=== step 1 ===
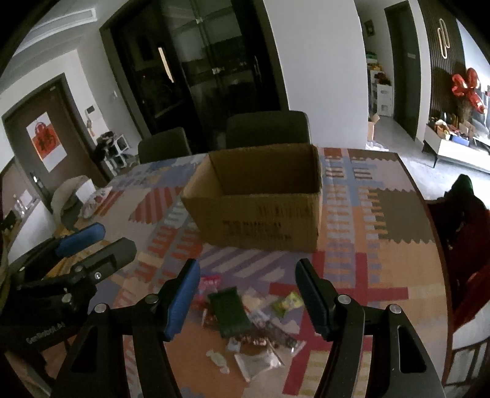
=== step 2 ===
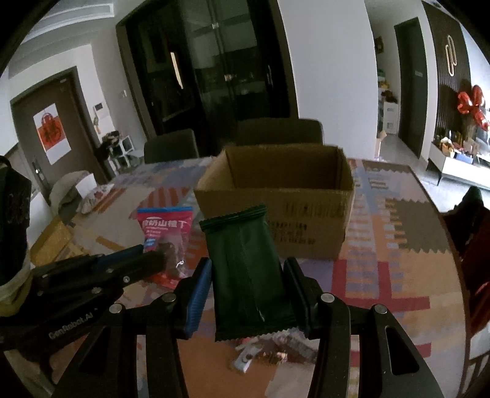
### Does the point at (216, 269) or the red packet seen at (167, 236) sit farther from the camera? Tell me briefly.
Farther: the red packet seen at (167, 236)

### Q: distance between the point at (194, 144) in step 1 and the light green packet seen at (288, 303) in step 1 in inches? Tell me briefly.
~73.0 inches

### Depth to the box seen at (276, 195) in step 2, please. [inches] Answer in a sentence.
The camera is 9.4 inches from the box seen at (276, 195) in step 2.

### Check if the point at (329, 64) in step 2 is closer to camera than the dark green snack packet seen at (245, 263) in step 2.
no

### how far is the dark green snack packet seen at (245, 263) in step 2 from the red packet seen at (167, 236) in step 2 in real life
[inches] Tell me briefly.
Roughly 3.1 inches.

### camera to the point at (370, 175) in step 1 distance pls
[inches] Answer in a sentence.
The camera is 17.7 inches from the point at (370, 175) in step 1.

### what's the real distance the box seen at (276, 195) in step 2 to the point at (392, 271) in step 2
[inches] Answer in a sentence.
That's roughly 10.0 inches.

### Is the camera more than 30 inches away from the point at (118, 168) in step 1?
yes

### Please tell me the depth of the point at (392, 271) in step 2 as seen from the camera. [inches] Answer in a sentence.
That's 9.8 inches.

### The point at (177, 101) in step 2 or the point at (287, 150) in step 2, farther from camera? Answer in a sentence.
The point at (177, 101) in step 2 is further.

